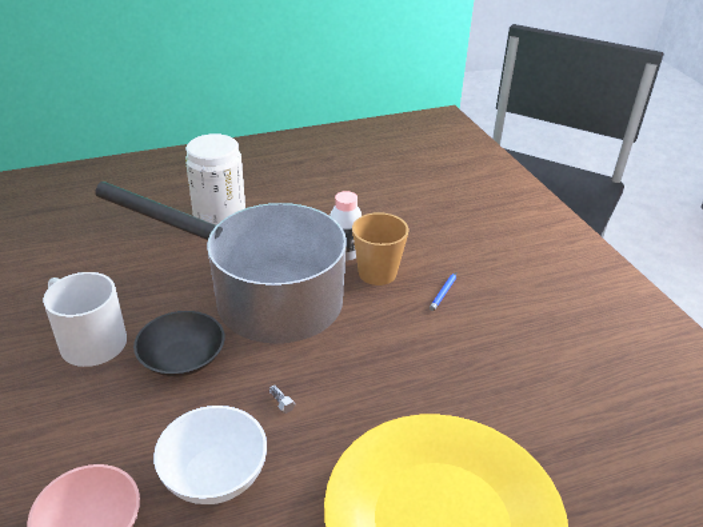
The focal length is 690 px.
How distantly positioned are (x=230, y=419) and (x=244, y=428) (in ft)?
0.061

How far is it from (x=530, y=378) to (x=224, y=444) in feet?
1.167

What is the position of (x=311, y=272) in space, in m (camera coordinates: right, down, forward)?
(-0.055, 0.013, 0.937)

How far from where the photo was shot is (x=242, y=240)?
914 millimetres

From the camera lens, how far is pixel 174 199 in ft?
3.549

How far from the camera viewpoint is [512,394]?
0.780 metres

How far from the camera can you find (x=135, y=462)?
27.25 inches

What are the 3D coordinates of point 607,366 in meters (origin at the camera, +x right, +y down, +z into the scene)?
(0.303, 0.122, 0.819)

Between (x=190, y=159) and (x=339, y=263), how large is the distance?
28.7 cm

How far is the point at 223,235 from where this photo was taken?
0.878m

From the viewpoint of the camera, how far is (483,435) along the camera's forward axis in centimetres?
70.9

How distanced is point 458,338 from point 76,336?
1.476 feet

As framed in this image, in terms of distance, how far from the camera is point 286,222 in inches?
36.24

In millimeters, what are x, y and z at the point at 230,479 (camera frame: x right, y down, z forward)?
(-120, 214, 675)

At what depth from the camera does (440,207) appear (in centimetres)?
108.2

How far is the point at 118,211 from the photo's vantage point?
105.1cm

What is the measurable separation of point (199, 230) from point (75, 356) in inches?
8.30
